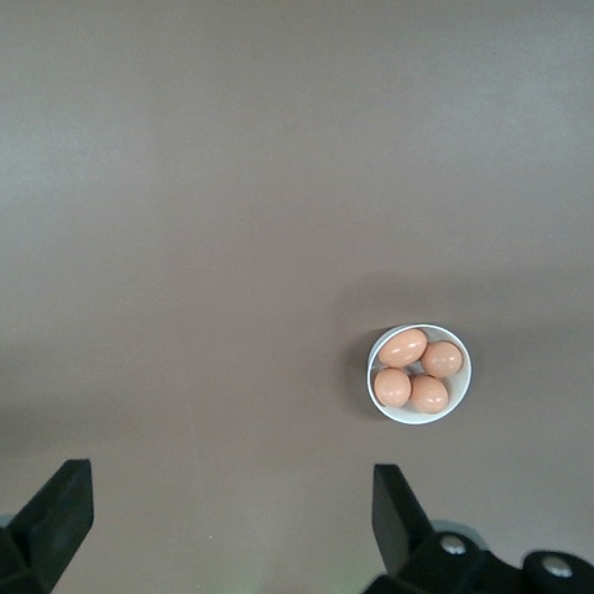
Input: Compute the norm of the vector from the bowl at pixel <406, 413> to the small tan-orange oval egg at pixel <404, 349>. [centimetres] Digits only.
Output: 7.6
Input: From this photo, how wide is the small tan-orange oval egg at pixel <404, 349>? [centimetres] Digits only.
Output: 3.6
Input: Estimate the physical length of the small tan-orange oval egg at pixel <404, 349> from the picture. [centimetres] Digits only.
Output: 5.9
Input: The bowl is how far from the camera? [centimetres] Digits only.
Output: 55.0
